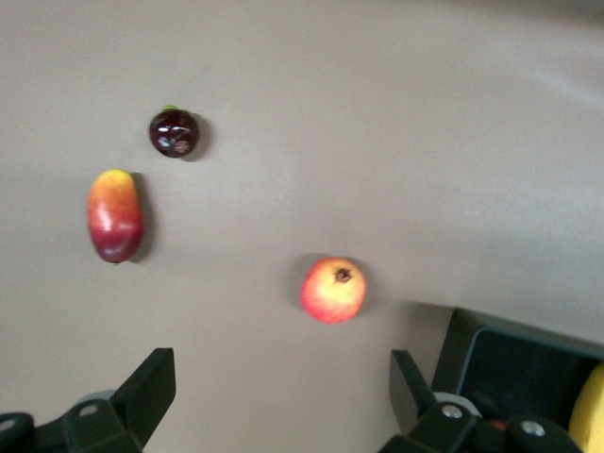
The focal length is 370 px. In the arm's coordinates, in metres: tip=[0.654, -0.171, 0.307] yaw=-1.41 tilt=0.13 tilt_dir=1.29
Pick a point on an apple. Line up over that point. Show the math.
Apple: pixel (334, 287)
Where the gripper would land: (322, 278)
Error right in the picture ~ 0.014 m
Error up in the picture ~ -0.009 m
Picture right, in the arm's axes = (cos(yaw), sin(yaw)) = (cos(-1.41), sin(-1.41)) = (0.160, -0.987)
Picture up, in the arm's axes = (-sin(yaw), cos(yaw)) = (0.987, 0.160)
Move = error right * picture right + error up * picture up = 0.014 * (0.160, -0.987) + (-0.009) * (0.987, 0.160) = (-0.007, -0.015) m
New position = tip + move = (0.654, -0.171) + (-0.007, -0.015) = (0.647, -0.186) m
Distance to move = sqrt((-0.007)**2 + (-0.015)**2) = 0.017 m
Already lined up (within 0.02 m)? 0.017 < 0.02, so yes
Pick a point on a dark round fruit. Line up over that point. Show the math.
Dark round fruit: pixel (173, 129)
Where the gripper would land: (322, 278)
Error right in the picture ~ -0.180 m
Error up in the picture ~ 0.178 m
Picture right, in the arm's axes = (cos(yaw), sin(yaw)) = (cos(-1.41), sin(-1.41)) = (0.160, -0.987)
Picture up, in the arm's axes = (-sin(yaw), cos(yaw)) = (0.987, 0.160)
Move = error right * picture right + error up * picture up = -0.180 * (0.160, -0.987) + 0.178 * (0.987, 0.160) = (0.147, 0.206) m
New position = tip + move = (0.654, -0.171) + (0.147, 0.206) = (0.801, 0.035) m
Distance to move = sqrt(0.147**2 + 0.206**2) = 0.253 m
Already lined up (within 0.02 m)? 0.253 >= 0.02, so no
